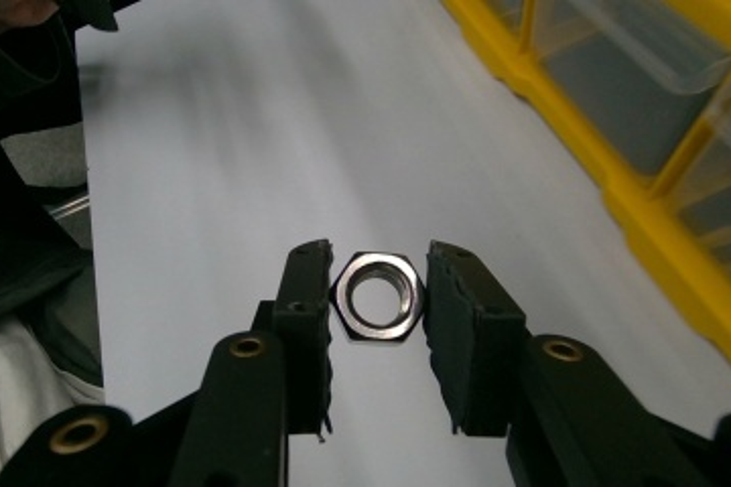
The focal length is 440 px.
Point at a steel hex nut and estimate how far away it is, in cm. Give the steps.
Location: (372, 264)
Opposite edges: (375, 340), (379, 253)
Span in pixels = √((379 - 375)² + (340 - 253)²) = 87 px
Physical span ≈ 1.9 cm
Distance from the camera = focal length · physical span / span in pixels = 440 · 1.9 / 87 = 9.6 cm
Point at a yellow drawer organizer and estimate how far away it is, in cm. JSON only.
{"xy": [683, 84], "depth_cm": 15.5}
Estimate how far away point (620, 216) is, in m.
0.222
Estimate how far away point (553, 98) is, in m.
0.253
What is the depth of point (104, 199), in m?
0.331
